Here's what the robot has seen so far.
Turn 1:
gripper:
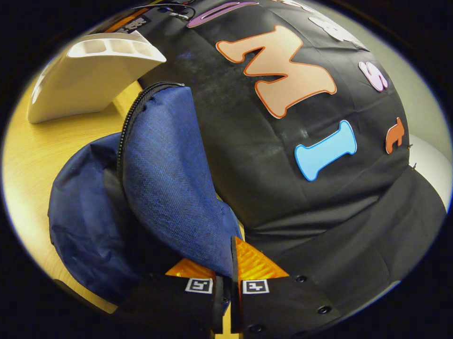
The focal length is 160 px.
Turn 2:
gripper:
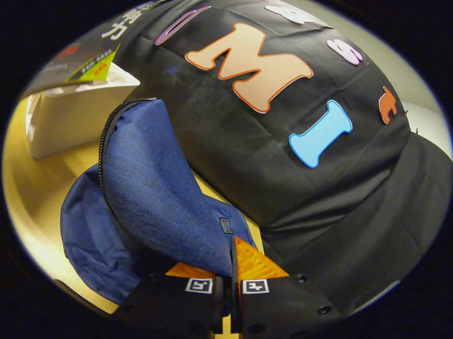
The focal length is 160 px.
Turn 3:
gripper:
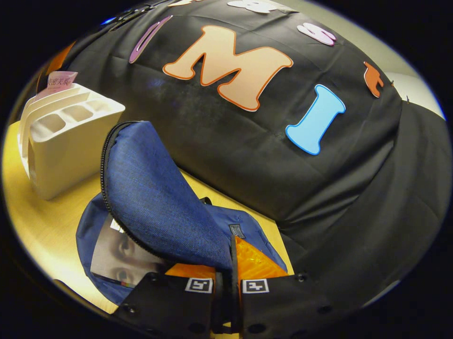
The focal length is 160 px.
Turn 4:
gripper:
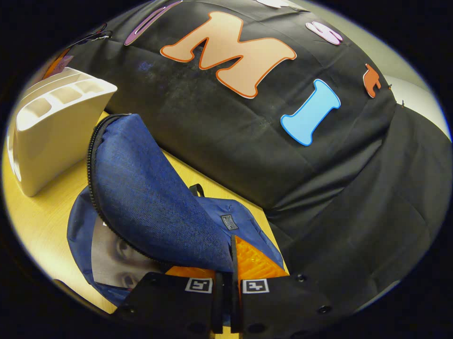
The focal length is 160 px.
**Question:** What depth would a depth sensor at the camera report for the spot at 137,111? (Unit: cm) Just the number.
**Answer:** 45.8

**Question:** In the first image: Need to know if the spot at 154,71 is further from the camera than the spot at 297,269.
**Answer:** no

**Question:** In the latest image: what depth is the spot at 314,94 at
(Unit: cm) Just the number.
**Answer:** 45.0

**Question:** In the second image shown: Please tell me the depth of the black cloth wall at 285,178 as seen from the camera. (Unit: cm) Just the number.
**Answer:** 56.9

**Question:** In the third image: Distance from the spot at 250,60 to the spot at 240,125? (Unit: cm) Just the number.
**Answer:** 28.2

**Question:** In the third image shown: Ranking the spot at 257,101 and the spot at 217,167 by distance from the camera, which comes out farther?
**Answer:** spot at 217,167

